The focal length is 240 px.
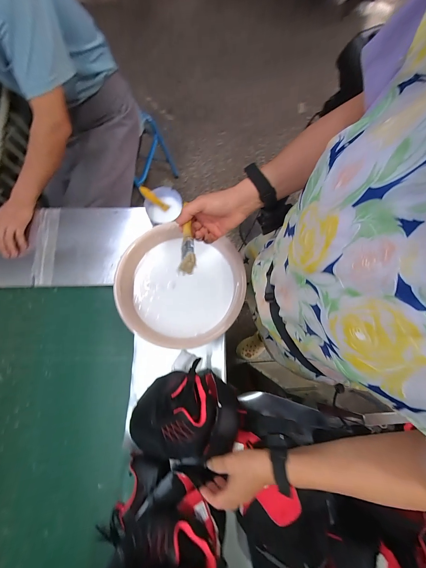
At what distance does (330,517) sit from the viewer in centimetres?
48.1

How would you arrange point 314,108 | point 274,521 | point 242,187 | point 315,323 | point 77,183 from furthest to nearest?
point 314,108 > point 77,183 > point 274,521 > point 242,187 > point 315,323

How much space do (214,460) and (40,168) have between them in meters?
0.821

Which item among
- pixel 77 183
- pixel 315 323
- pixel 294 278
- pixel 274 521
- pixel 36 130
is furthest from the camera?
pixel 77 183

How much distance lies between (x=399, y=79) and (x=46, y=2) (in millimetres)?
819

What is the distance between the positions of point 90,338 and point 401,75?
807mm

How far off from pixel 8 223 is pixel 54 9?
1.795 ft

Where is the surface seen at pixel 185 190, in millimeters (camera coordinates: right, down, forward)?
(-185, -620, 1576)

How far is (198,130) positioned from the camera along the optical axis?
171.5 cm

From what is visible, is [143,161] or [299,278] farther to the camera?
[143,161]

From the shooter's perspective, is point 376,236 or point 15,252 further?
point 15,252

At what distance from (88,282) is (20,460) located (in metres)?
0.497

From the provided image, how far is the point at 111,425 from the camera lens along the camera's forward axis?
67.2 cm

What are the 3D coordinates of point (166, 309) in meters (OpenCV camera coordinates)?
(-0.119, 0.066, 0.615)

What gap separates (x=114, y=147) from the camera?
848mm

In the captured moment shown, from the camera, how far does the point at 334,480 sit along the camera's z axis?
334 mm

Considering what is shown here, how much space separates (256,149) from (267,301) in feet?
5.243

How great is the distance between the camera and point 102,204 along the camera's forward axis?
0.924 metres

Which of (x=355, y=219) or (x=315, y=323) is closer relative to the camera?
(x=355, y=219)

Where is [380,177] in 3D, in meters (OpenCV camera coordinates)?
(0.142, -0.090, 0.201)

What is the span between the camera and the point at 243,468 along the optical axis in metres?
0.382

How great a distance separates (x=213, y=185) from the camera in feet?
5.316

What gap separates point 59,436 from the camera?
0.650m
